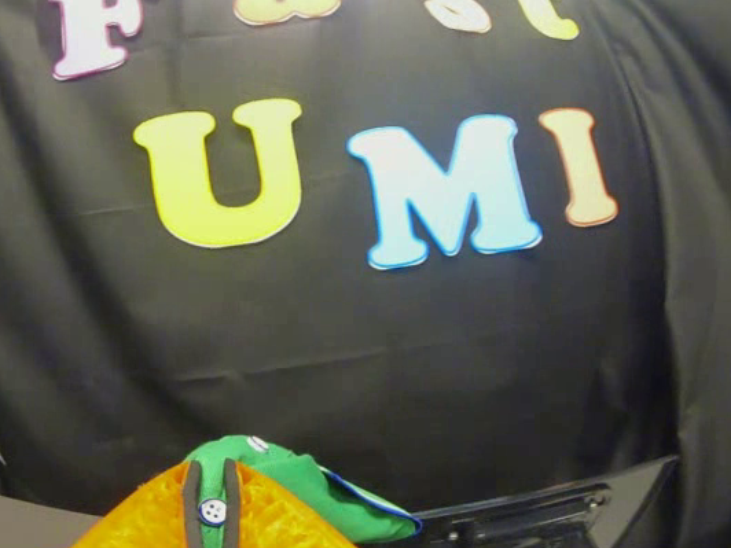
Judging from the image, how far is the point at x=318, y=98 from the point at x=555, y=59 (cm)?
I'd say 60.8 centimetres.
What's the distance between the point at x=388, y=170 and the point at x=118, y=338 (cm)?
Roughly 64.3 centimetres.
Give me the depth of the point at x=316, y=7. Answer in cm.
I'd estimate 80.2 centimetres.
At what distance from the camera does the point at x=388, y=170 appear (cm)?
Depth: 85.0 centimetres.
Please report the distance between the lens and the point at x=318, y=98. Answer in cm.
I'd say 82.7 centimetres.
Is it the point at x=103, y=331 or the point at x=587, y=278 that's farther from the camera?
I think the point at x=587, y=278.
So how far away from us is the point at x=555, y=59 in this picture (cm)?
That's 89.8 centimetres.
